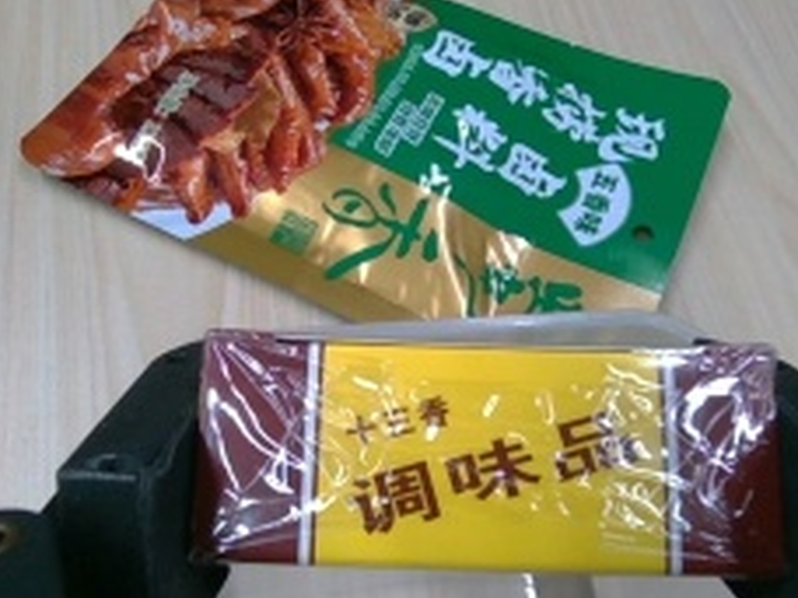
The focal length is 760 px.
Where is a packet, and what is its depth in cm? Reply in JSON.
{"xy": [432, 166], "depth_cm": 28.3}
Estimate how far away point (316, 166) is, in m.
0.277
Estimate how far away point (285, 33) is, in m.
0.302
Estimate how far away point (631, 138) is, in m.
0.302
